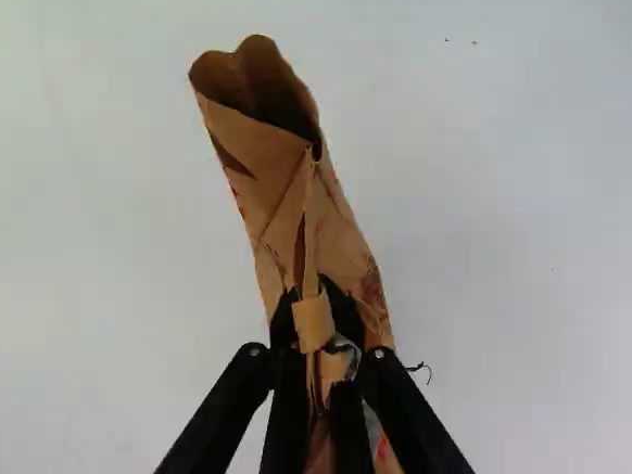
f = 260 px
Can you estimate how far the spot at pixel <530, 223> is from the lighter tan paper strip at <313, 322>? 0.686 m
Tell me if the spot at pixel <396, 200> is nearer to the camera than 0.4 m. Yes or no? no
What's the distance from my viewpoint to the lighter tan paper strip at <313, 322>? 0.138 m
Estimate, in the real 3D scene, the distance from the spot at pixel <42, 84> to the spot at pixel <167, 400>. 0.850 m
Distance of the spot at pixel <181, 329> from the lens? 0.549 m
